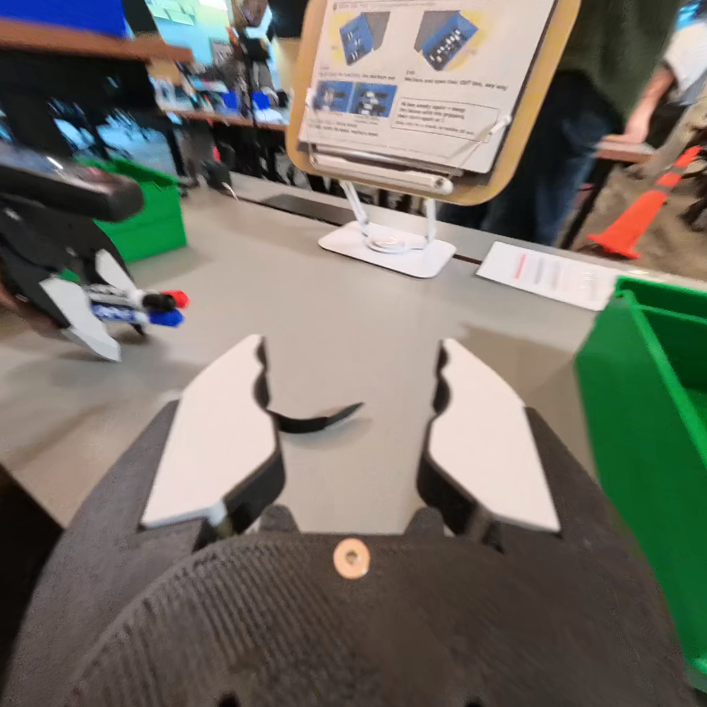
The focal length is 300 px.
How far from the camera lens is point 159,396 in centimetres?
28.0

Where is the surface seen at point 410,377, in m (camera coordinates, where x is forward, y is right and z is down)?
(0.317, 0.061, 0.026)

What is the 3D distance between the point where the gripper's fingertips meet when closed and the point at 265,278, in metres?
0.351

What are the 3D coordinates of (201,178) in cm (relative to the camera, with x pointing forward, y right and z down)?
(83.4, -42.8, -49.3)

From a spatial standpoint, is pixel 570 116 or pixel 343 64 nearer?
pixel 343 64

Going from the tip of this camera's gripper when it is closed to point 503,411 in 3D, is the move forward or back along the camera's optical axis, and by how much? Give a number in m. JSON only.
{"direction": "back", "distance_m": 0.058}

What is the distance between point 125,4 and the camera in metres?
1.780

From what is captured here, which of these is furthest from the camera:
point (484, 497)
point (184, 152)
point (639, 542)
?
point (184, 152)

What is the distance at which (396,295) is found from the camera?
0.440 meters

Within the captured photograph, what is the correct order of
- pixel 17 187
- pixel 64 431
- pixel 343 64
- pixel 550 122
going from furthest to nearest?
pixel 550 122, pixel 343 64, pixel 64 431, pixel 17 187

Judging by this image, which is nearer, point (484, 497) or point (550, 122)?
point (484, 497)

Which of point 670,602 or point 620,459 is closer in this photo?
point 670,602

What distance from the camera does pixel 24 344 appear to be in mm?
319

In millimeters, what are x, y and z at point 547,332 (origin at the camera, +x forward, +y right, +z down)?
(392, 257, -28)

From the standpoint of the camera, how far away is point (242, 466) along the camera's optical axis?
7.0 centimetres

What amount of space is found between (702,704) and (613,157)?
1.689 m

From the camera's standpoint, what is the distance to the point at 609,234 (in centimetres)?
231.5

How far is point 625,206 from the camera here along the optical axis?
346.3 cm

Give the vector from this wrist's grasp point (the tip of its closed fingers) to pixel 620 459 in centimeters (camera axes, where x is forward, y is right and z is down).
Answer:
(7.2, 19.6, 8.5)

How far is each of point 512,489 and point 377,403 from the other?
0.736 ft

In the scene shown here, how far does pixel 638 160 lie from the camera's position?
1.191m

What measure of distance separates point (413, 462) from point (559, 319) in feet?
1.064

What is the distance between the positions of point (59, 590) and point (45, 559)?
310mm

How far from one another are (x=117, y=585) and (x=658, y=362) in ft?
0.947

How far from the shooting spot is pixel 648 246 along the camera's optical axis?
263.4cm

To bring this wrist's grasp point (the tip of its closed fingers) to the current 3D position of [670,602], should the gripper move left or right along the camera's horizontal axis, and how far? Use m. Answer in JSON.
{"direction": "right", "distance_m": 0.154}

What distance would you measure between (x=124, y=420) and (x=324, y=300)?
26.2cm
